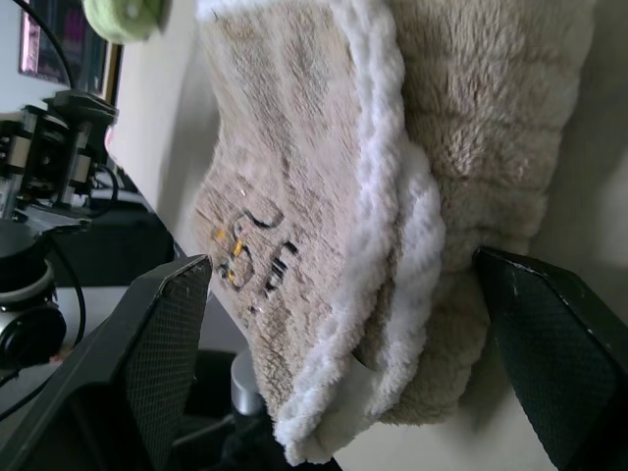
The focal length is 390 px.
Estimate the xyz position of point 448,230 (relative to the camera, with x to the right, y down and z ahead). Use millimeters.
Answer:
(30, -1, 84)

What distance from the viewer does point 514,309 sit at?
0.078m

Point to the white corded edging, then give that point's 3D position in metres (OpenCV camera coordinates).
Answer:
(392, 245), at (0.017, 0.002, 0.080)

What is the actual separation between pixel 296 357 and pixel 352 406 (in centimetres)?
3.0

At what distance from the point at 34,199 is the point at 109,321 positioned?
225mm

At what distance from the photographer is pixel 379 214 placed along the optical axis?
78mm

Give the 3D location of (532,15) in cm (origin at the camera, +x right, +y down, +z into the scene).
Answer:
(4.3, -4.3, 7.5)

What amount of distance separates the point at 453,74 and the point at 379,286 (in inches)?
1.82

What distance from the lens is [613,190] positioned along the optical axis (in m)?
0.084

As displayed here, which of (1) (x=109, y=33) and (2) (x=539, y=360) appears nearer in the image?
(2) (x=539, y=360)

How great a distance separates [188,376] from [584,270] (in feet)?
0.300

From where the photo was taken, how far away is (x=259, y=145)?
5.66 inches

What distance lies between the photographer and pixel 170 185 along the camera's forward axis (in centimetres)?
35.3

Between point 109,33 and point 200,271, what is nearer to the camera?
point 200,271

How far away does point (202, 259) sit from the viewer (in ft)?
0.314

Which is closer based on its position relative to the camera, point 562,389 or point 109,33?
point 562,389

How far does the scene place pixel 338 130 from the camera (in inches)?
3.57

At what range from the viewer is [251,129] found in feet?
0.479
